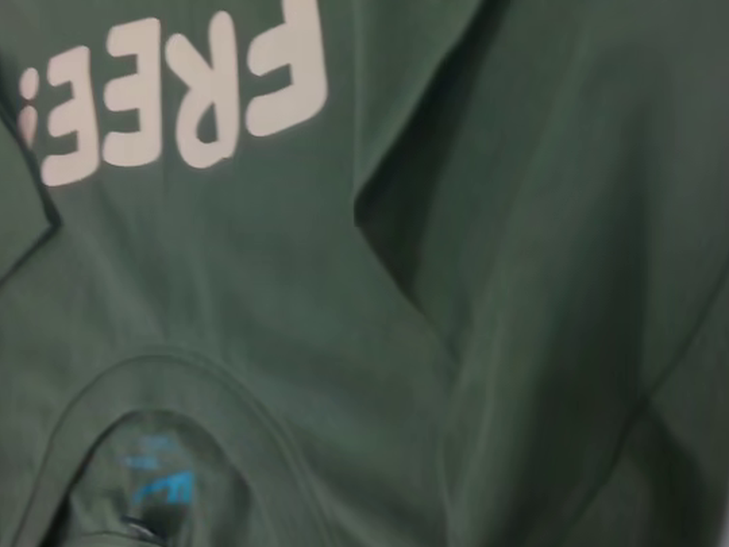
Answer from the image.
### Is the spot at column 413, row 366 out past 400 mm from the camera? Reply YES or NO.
NO

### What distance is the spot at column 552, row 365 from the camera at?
188 mm

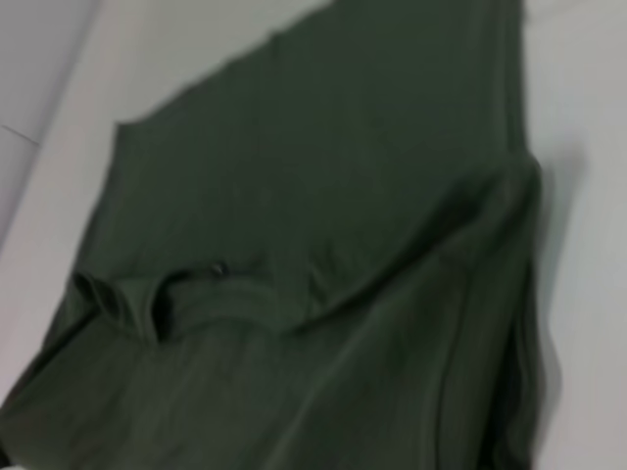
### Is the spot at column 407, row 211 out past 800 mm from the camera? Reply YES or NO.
NO

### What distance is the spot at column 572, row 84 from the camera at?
320 mm

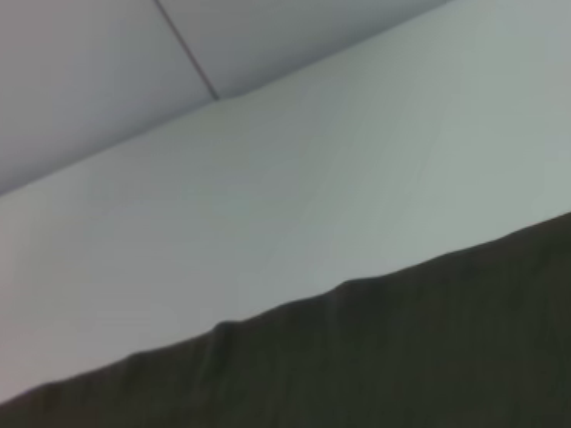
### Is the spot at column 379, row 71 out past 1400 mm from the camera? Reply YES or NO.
NO

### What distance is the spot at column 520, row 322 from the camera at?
401 mm

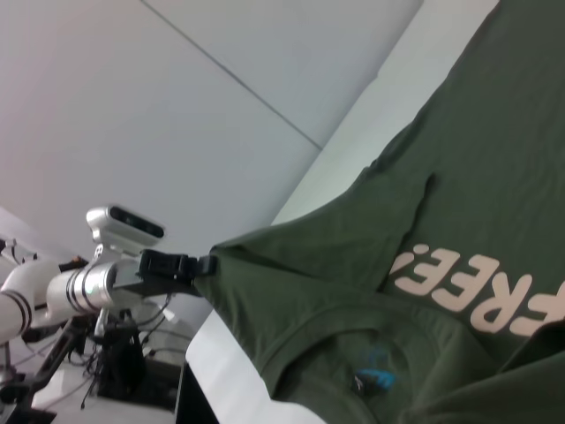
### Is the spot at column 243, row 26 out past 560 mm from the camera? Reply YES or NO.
YES

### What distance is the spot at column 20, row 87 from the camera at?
825 mm

